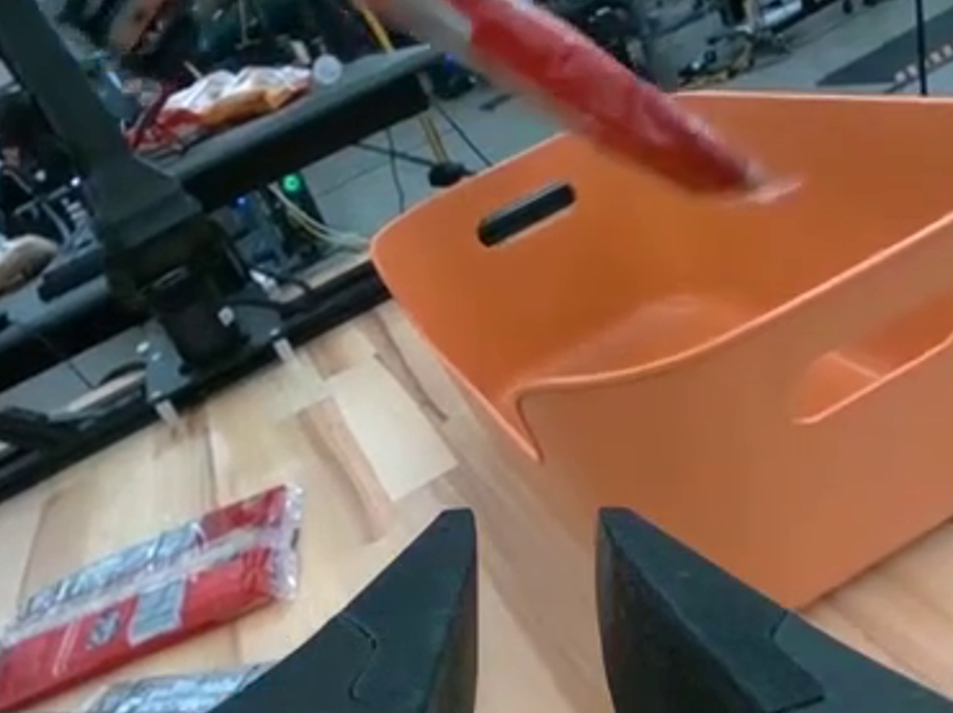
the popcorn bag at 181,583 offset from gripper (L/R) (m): 0.158 left
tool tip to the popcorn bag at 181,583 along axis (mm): 272
